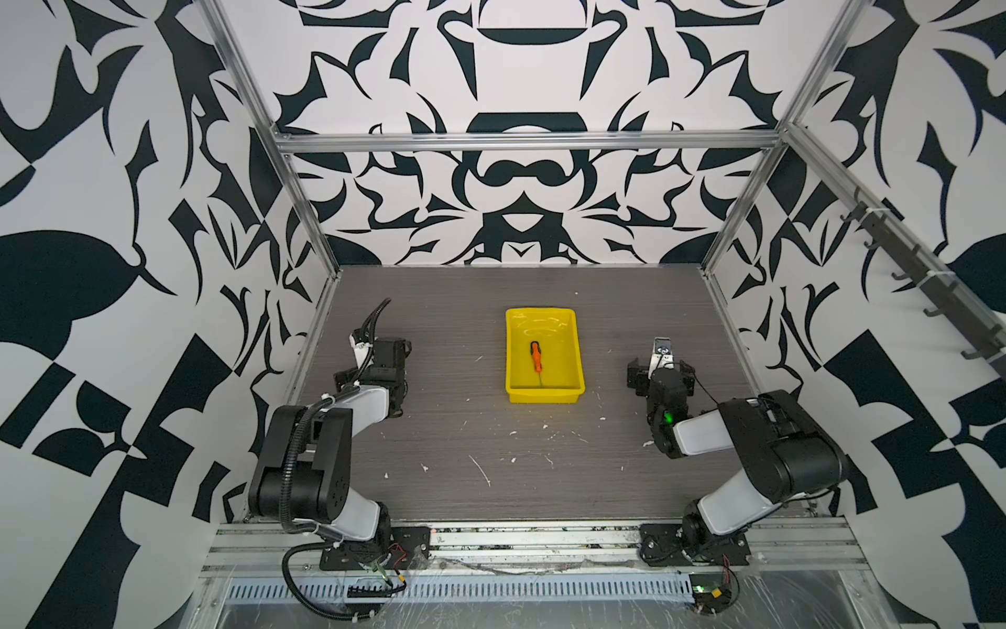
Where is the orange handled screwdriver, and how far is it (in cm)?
(535, 346), 102.3 cm
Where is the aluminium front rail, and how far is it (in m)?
(813, 547), 0.774 m
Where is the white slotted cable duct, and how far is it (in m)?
(651, 586), 0.715 m
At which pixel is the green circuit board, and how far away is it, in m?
(708, 590), 0.719 m
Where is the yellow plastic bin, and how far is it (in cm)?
(556, 330), 108.1 cm
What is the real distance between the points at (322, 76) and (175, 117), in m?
0.290
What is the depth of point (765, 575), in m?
0.724
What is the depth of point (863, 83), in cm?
76.7
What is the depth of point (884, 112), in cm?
70.9
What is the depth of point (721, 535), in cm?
64.4
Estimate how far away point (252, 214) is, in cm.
90.8
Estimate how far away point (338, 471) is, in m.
0.478
